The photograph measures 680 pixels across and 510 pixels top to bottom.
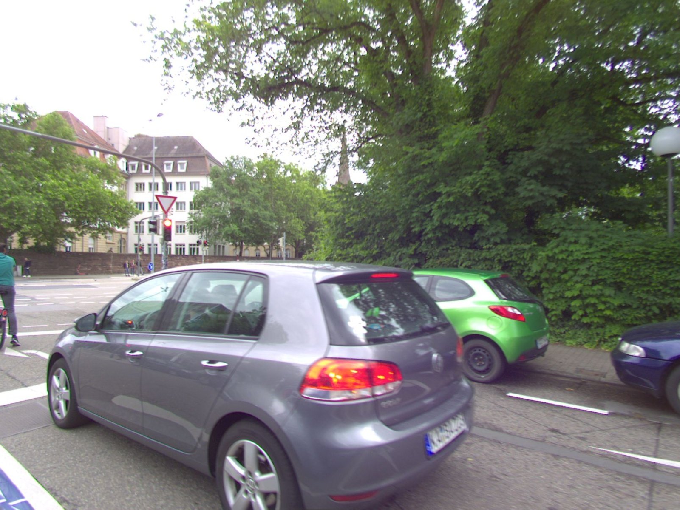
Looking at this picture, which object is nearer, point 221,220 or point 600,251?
point 600,251

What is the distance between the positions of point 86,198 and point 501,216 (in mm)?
39099

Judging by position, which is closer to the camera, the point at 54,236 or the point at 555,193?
the point at 555,193

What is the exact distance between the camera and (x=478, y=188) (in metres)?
9.08

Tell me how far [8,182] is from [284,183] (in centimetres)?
3631

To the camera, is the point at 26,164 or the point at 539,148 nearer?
the point at 539,148

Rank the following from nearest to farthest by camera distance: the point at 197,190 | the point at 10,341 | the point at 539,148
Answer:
the point at 10,341 → the point at 539,148 → the point at 197,190

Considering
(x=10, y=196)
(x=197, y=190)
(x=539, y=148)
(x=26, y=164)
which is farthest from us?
(x=197, y=190)

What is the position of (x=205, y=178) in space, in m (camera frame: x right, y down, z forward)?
(-21.52, -11.81, 66.45)

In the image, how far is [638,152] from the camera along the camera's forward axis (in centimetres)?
977

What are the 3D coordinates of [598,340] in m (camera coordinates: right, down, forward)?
(4.67, 1.50, 7.96)

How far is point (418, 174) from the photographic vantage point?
10.2 m

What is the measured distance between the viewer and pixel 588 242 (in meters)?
7.95

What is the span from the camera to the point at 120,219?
135 ft

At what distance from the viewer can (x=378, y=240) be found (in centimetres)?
1367

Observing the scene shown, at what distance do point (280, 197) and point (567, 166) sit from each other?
6743cm

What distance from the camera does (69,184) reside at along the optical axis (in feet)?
124

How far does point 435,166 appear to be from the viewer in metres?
11.5

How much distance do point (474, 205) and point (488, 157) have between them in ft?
3.57

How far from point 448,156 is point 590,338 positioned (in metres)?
4.36

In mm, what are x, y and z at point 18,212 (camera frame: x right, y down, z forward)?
(-27240, -3471, 34611)

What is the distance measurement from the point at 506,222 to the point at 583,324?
247cm

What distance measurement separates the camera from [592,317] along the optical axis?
828 cm
